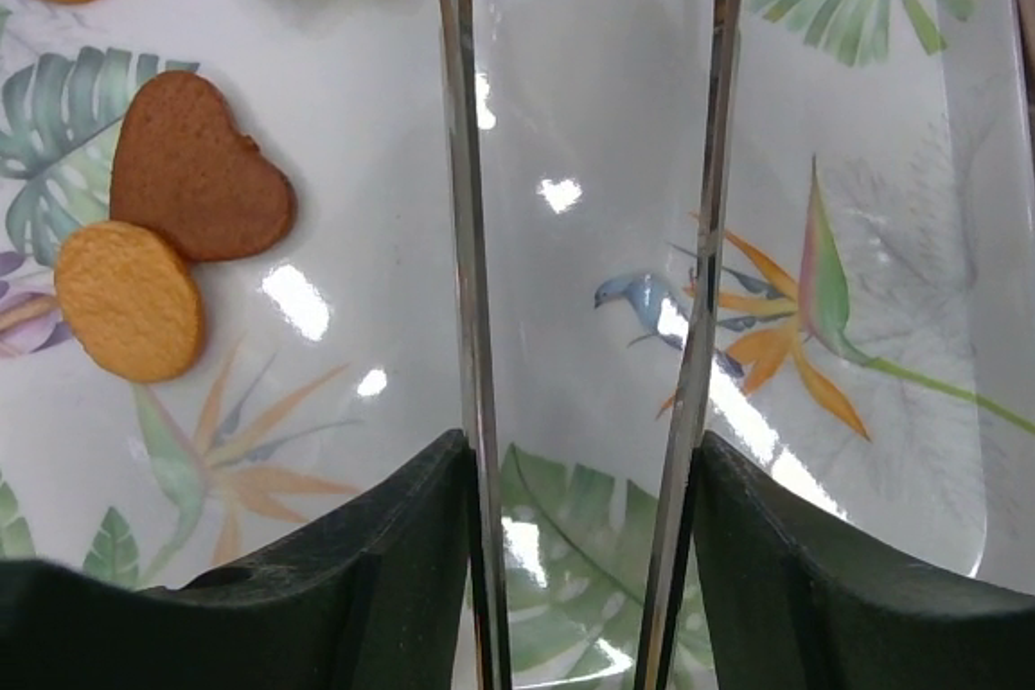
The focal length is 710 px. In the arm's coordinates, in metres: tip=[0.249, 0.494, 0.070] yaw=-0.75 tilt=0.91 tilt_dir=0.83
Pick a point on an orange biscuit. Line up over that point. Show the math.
Orange biscuit: at (126, 288)
Going straight down, the gripper lands at: (586, 432)
Error right in the picture ≈ -0.118 m
Error up in the picture ≈ 0.037 m
Picture right, in the arm's axes = (cos(yaw), sin(yaw)) = (cos(-0.75), sin(-0.75)) = (0.732, -0.682)
Picture up, in the arm's axes = (-sin(yaw), cos(yaw)) = (0.682, 0.732)
Move = error right * picture right + error up * picture up = -0.118 * (0.732, -0.682) + 0.037 * (0.682, 0.732) = (-0.061, 0.108) m
Target = tip + move = (0.249, 0.494) + (-0.061, 0.108) = (0.188, 0.602) m
Distance to move = sqrt((-0.061)^2 + 0.108^2) = 0.124 m
Lined up before the move (within 0.02 m)? 0.124 >= 0.02, so no
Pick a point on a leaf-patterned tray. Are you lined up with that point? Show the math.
Leaf-patterned tray: at (884, 376)
Going straight down, the gripper lands at: (586, 432)
Error right in the picture ≈ 0.080 m
Error up in the picture ≈ 0.015 m
Picture right, in the arm's axes = (cos(yaw), sin(yaw)) = (cos(-0.75), sin(-0.75)) = (0.732, -0.682)
Picture up, in the arm's axes = (-sin(yaw), cos(yaw)) = (0.682, 0.732)
Move = error right * picture right + error up * picture up = 0.080 * (0.732, -0.682) + 0.015 * (0.682, 0.732) = (0.069, -0.044) m
Target = tip + move = (0.249, 0.494) + (0.069, -0.044) = (0.318, 0.450) m
Distance to move = sqrt(0.069^2 + (-0.044)^2) = 0.082 m
Lined up (within 0.02 m)? 0.082 >= 0.02, so no
